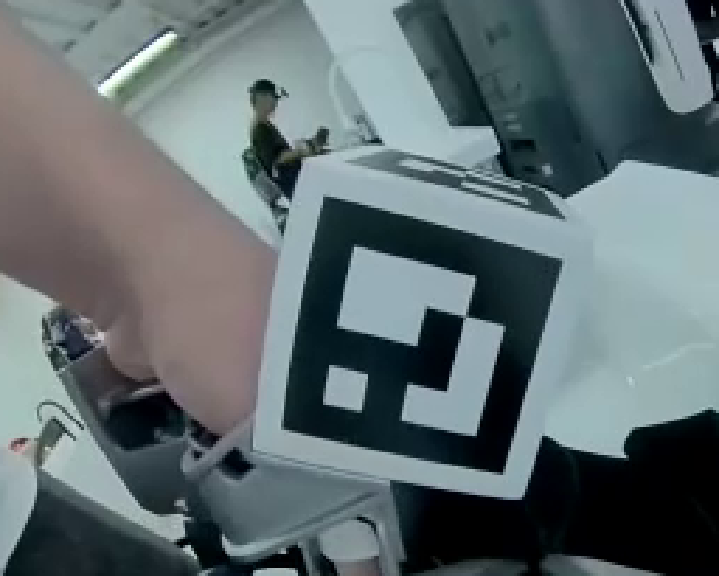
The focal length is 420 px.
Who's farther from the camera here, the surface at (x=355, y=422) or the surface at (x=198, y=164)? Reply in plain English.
the surface at (x=198, y=164)

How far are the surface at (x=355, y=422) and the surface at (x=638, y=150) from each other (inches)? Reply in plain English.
That's roughly 57.6 inches.

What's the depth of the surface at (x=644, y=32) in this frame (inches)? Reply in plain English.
Roughly 41.7 inches.

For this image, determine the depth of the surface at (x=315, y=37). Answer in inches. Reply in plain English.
It's roughly 173.7 inches from the lens.

